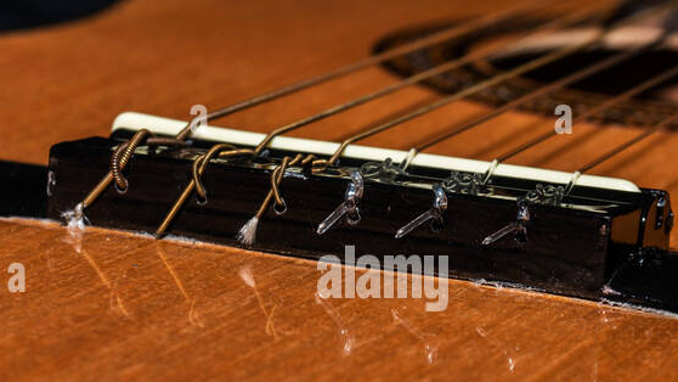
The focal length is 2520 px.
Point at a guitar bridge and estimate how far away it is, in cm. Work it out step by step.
Location: (366, 204)
Edge pixels: (49, 167), (665, 237)
Apparent span = sqrt((665 - 49)^2 + (237 - 167)^2) = 620 px
Physical span: about 8.6 cm
Depth = focal length * physical span / apparent span = 2520 * 8.6 / 620 = 35.0 cm
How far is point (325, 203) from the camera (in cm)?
34.8
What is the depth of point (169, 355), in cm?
32.0
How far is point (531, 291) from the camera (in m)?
0.34
